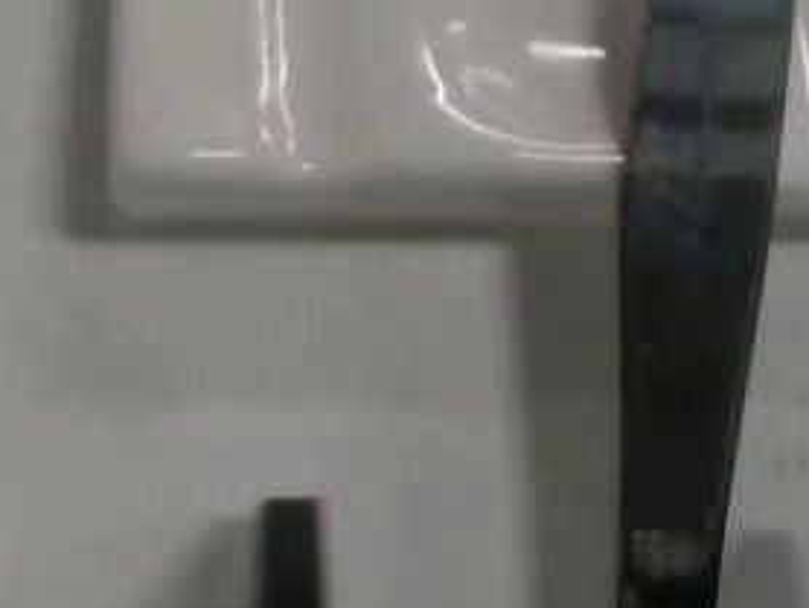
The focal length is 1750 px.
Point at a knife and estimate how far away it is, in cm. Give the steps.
Location: (694, 152)
Opposite edges: (621, 264), (763, 279)
Apparent span = sqrt((763 - 621)^2 + (279 - 264)^2) = 143 px
True span: about 1.5 cm
Distance from the camera = focal length * true span / apparent span = 1750 * 1.5 / 143 = 18.4 cm
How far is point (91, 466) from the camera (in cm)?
19.6
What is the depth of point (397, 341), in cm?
20.0
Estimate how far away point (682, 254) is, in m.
0.191
